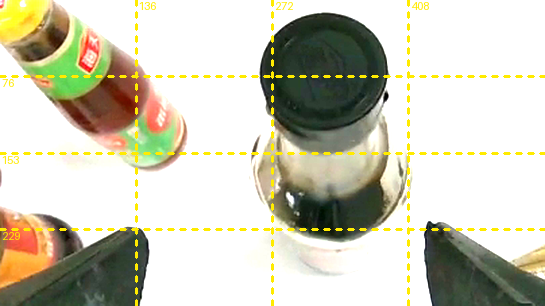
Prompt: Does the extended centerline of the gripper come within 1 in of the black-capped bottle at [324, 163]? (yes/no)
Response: Yes.

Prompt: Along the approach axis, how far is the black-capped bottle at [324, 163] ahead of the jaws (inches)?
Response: 0.7 in or so.

